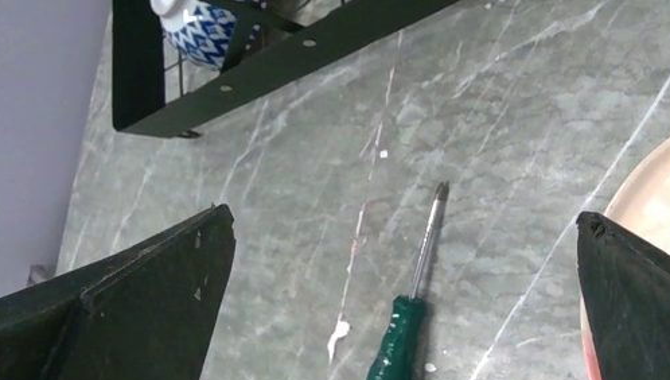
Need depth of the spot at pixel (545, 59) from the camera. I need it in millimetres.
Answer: about 319 millimetres
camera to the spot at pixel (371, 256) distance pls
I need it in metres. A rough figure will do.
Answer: about 0.41 metres
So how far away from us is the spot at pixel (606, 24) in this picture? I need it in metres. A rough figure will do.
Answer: about 0.29 metres
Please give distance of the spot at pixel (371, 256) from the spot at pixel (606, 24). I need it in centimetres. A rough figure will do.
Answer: about 21 centimetres
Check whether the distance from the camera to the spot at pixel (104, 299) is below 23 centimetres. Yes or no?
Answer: yes
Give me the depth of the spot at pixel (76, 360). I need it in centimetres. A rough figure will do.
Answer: about 9 centimetres
